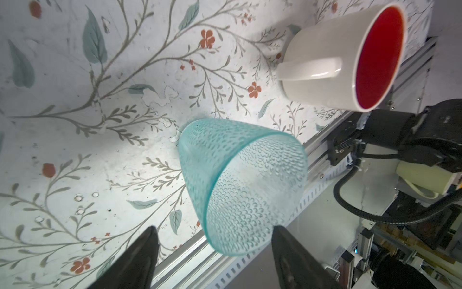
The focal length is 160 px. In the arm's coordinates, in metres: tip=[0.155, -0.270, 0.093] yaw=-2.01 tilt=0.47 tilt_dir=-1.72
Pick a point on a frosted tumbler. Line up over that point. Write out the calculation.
Frosted tumbler: at (231, 147)
Where the gripper would land: (216, 236)
Offset right in the picture ≈ 0.009 m
Offset up in the picture ≈ 0.051 m
Picture right, in the arm's axes = (cos(yaw), sin(yaw)) = (cos(-2.01), sin(-2.01)) = (-0.425, -0.905)
Picture up, in the arm's axes = (-sin(yaw), cos(yaw)) = (0.905, -0.425)
Move = offset right * picture right + offset up * picture up = 0.009 * (-0.425, -0.905) + 0.051 * (0.905, -0.425) = (0.042, -0.030) m
New position = tip + move = (0.155, -0.270) + (0.042, -0.030) = (0.197, -0.300) m
Distance to move = sqrt(0.042^2 + (-0.030)^2) = 0.052 m
Lined up already (within 0.02 m)? 0.052 >= 0.02, so no
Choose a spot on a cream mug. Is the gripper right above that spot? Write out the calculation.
Cream mug: at (337, 70)
Where the gripper would land: (216, 236)
Offset right in the picture ≈ 0.125 m
Offset up in the picture ≈ 0.089 m
Picture right, in the arm's axes = (cos(yaw), sin(yaw)) = (cos(-2.01), sin(-2.01)) = (-0.425, -0.905)
Picture up, in the arm's axes = (-sin(yaw), cos(yaw)) = (0.905, -0.425)
Move = offset right * picture right + offset up * picture up = 0.125 * (-0.425, -0.905) + 0.089 * (0.905, -0.425) = (0.027, -0.151) m
New position = tip + move = (0.155, -0.270) + (0.027, -0.151) = (0.182, -0.421) m
Distance to move = sqrt(0.027^2 + (-0.151)^2) = 0.153 m
Lined up (within 0.02 m)? 0.153 >= 0.02, so no
